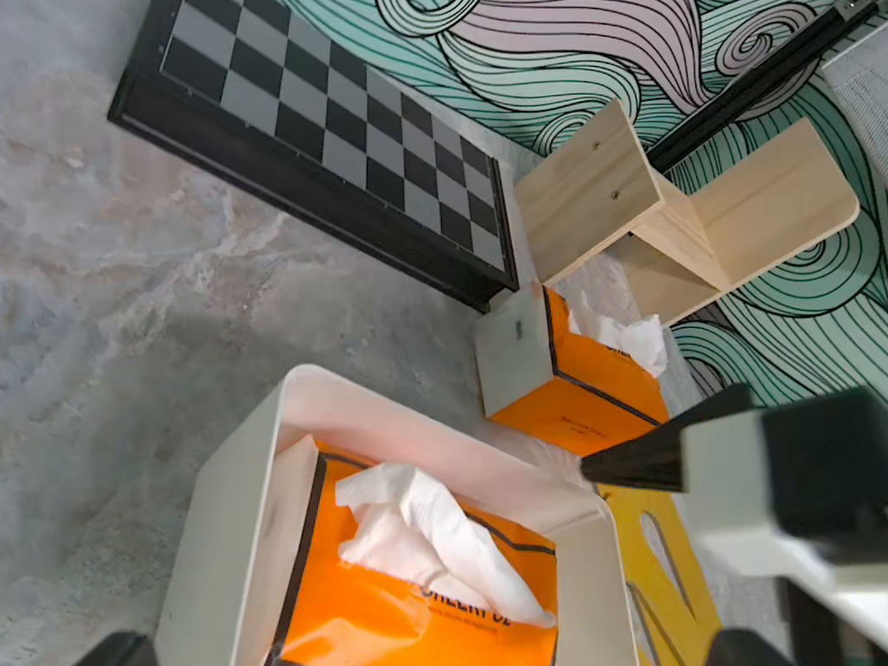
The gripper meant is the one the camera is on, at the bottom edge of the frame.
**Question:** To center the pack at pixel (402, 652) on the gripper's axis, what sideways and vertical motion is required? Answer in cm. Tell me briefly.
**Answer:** It's 1 centimeter to the left and 13 centimeters down.

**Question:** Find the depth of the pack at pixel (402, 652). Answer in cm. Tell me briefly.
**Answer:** Depth: 23 centimeters.

